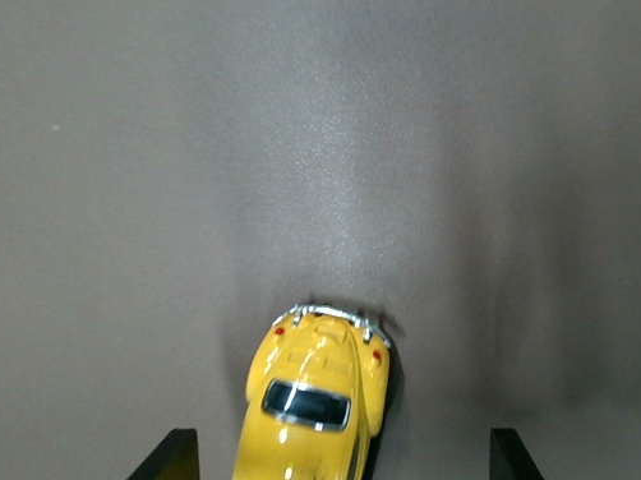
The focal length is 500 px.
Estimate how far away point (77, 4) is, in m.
0.16
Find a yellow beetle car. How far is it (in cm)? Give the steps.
Location: (319, 367)
Opposite edges: (243, 423), (368, 444)
Apparent size = sqrt((368 - 243)^2 + (444 - 423)^2) = 127 px
Physical size: about 3.8 cm
Distance = focal length * physical size / apparent size = 500 * 3.8 / 127 = 15.0 cm
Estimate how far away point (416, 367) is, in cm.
16.9
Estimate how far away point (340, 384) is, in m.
0.14
